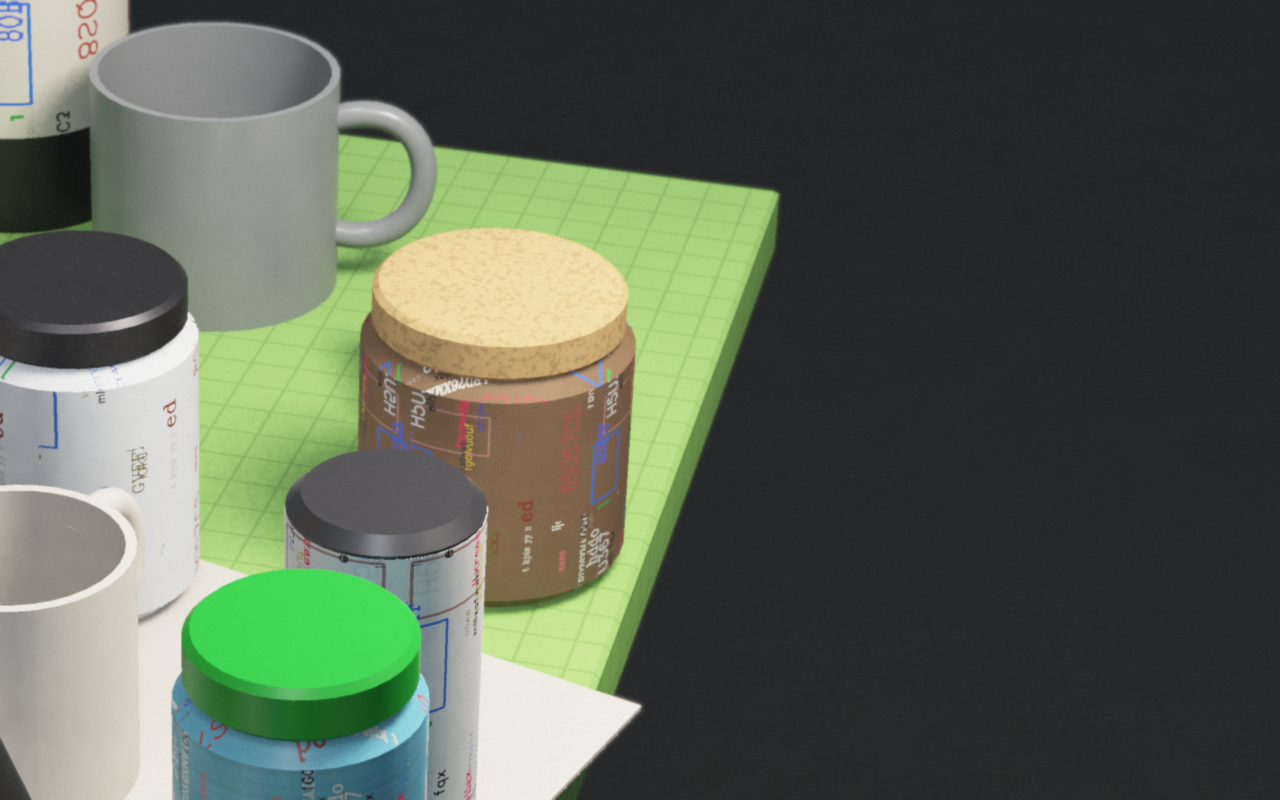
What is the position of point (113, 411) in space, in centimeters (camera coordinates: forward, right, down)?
(105.0, -15.9, 0.3)

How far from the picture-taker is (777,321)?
3.188 m

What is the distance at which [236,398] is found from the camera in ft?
4.039

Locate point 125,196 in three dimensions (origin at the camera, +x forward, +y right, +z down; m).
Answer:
(1.259, -0.186, -0.074)

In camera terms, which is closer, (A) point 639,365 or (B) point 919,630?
(A) point 639,365

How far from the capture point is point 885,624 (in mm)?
2739

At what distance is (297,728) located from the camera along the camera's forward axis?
0.813 m

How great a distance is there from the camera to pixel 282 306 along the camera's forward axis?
4.200 feet

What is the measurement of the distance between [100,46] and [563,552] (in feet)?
1.088

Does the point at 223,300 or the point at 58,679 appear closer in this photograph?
the point at 58,679

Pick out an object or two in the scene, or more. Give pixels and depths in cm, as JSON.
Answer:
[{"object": "jar", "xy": [104, 386], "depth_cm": 104.6}]

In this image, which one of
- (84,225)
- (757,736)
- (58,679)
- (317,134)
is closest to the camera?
(58,679)

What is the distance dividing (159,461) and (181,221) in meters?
0.203

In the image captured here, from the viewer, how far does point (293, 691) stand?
2.655 feet

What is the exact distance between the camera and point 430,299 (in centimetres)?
109.2

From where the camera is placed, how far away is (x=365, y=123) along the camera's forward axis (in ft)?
4.196

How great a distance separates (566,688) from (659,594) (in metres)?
1.685

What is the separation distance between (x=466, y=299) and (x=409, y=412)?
1.57 inches
